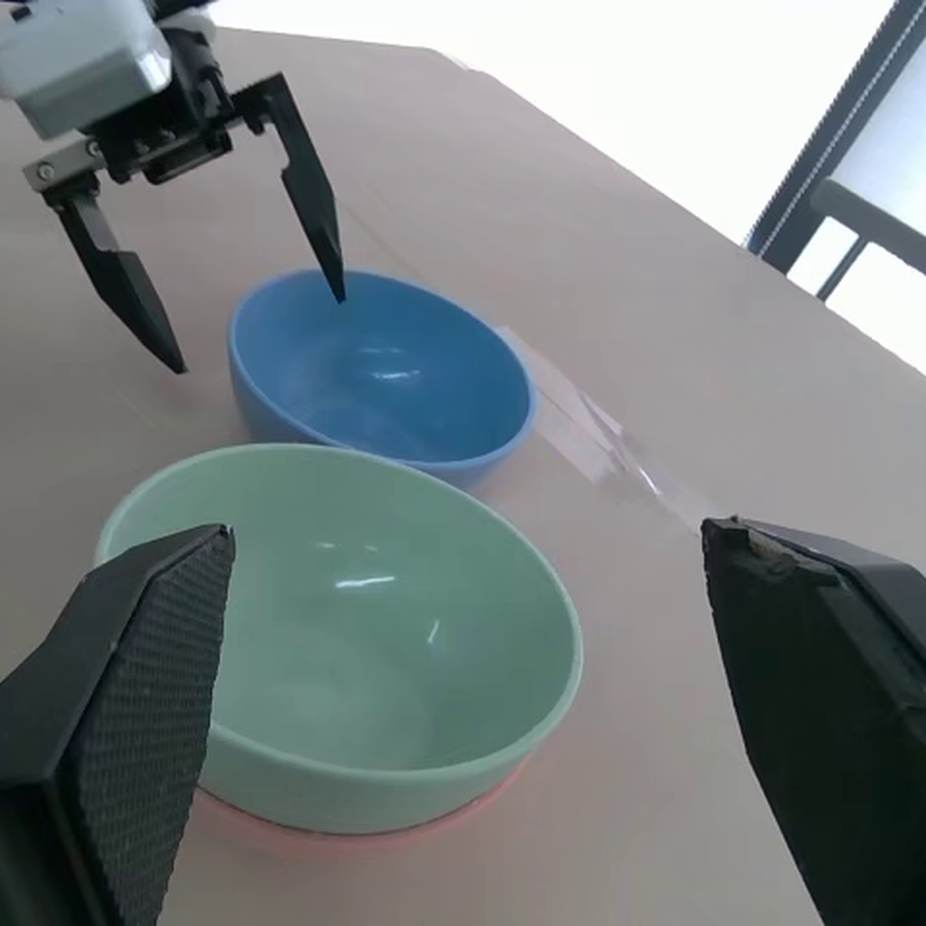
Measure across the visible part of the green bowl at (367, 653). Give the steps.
Real size: about 12.5 cm
Opposite edges: (270, 446), (443, 815)
Size in pixels = sqrt((443 - 270)^2 + (815 - 446)^2) = 408 px
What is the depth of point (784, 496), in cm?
43.8
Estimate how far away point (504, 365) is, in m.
0.362
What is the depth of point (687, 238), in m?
0.714
